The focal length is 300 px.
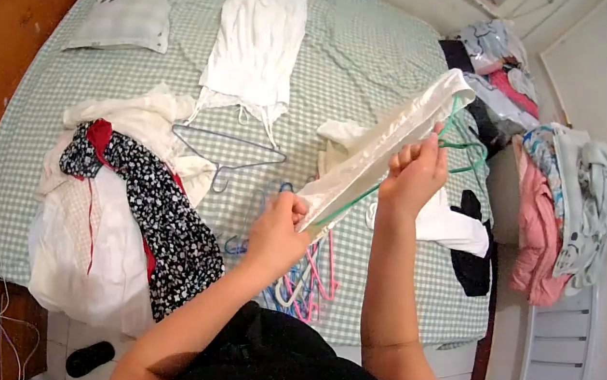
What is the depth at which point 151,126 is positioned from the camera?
0.799m

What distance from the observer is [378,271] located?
1.227ft

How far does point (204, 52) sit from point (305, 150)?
0.559 m

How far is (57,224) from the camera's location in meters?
0.624

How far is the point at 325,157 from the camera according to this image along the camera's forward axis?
3.313 ft

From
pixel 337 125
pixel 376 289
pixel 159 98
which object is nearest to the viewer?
pixel 376 289

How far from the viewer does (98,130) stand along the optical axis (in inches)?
27.15

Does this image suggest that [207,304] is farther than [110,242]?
No

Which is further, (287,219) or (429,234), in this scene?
(429,234)

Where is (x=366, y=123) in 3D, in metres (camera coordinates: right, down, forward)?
(0.246, -0.256, 1.108)

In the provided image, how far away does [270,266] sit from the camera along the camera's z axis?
14.04 inches

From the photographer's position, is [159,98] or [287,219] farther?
[159,98]

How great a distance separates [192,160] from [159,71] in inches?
15.63

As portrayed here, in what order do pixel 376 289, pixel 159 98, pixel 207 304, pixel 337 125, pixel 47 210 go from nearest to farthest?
pixel 207 304 → pixel 376 289 → pixel 47 210 → pixel 159 98 → pixel 337 125

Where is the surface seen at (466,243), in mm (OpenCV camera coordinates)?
(670, 197, 1067)

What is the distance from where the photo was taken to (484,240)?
3.611 feet

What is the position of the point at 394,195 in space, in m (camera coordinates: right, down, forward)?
(0.112, 0.005, 0.352)

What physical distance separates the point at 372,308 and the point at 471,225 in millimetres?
925

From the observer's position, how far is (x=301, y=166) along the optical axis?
98.6 cm

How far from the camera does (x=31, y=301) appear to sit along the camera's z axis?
904 mm

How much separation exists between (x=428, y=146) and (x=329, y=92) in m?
0.860

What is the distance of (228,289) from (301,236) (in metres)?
0.116

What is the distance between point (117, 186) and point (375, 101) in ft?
3.276
